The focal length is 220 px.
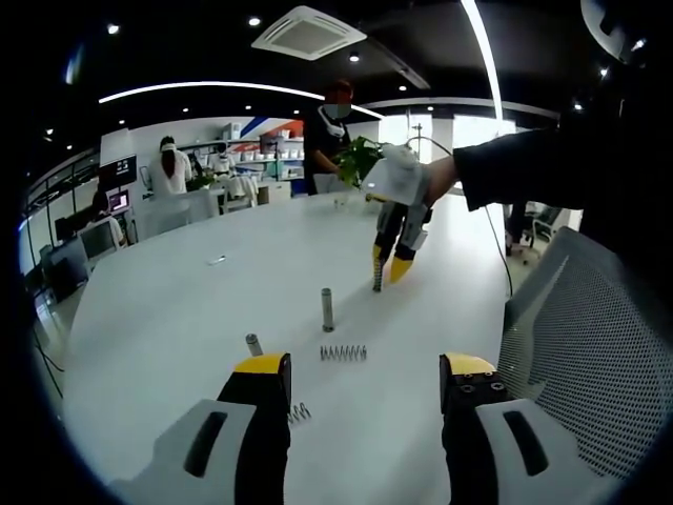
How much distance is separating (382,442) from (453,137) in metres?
4.744

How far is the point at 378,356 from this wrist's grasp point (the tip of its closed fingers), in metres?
0.135

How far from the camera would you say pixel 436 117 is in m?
3.656

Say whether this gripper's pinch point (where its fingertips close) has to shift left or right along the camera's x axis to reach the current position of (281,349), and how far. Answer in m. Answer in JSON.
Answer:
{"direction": "left", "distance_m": 0.091}

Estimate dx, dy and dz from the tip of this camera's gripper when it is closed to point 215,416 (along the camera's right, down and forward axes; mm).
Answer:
(-51, -5, -66)

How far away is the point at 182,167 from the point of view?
132.2 centimetres

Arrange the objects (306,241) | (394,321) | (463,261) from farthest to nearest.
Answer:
1. (306,241)
2. (463,261)
3. (394,321)

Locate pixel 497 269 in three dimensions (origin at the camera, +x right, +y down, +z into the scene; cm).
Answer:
(34.3, 2.6, 44.9)

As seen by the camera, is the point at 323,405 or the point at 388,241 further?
the point at 388,241

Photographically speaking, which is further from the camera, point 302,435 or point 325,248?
point 325,248

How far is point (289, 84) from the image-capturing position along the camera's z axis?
317.8 centimetres

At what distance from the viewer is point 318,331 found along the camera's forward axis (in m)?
0.274

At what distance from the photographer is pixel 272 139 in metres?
3.334

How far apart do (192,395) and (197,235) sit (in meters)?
0.719

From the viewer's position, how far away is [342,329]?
280mm

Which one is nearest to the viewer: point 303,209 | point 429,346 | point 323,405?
point 323,405

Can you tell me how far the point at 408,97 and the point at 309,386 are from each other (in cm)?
505.9

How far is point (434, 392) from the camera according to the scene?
7.26 inches

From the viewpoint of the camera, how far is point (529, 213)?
2.696m

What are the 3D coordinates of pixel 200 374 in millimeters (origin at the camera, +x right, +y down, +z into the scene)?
(-176, 132, 182)

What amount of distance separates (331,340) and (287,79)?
4.569 m

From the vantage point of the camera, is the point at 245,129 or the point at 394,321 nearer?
the point at 394,321

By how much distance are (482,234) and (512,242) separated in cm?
275.9

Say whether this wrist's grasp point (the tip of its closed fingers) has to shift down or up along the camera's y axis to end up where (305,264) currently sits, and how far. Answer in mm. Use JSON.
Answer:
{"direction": "up", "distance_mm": 46}

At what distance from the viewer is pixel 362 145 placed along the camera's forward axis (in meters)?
0.750

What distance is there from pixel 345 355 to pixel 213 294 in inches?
10.56

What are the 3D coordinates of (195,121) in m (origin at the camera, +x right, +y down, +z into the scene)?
(-2.964, -2.557, 2.722)
